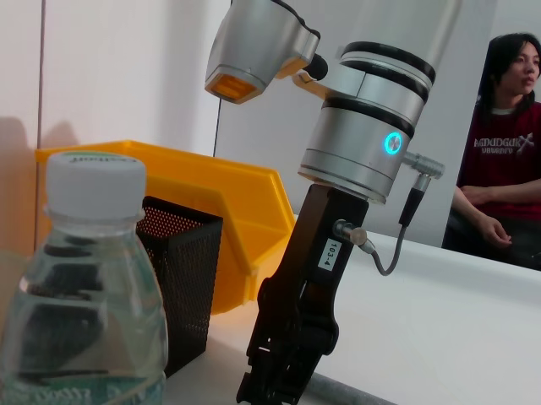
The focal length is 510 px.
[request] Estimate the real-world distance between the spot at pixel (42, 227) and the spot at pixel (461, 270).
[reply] approximately 51.4 cm
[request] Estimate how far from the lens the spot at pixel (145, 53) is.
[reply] approximately 63.0 cm
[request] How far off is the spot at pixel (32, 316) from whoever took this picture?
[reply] approximately 17.2 cm
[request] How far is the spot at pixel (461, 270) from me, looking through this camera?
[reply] approximately 68.5 cm
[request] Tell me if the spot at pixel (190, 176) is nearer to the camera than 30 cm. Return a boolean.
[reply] false
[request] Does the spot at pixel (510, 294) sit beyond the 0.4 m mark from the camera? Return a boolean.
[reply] true
